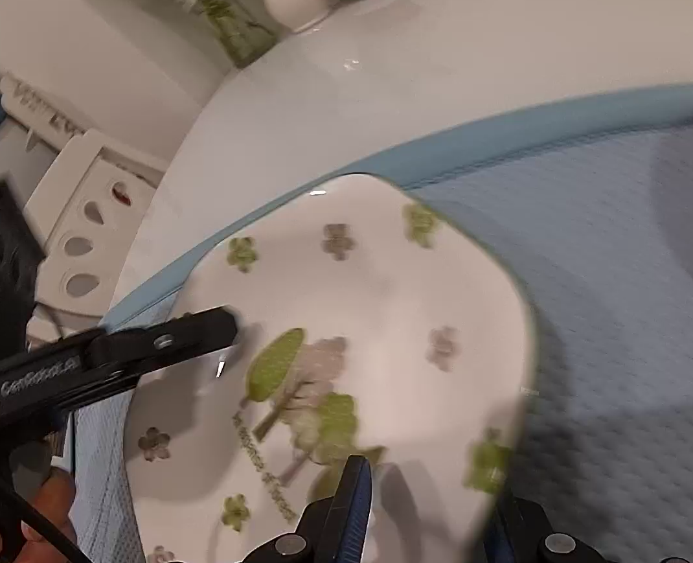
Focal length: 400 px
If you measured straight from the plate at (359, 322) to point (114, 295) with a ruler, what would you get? 396 millimeters
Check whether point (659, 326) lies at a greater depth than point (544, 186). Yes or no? no
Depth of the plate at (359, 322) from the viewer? 141 millimeters
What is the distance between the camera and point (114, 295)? 419 millimeters
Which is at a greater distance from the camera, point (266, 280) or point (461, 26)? point (461, 26)
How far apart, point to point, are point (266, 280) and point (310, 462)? 75 millimeters
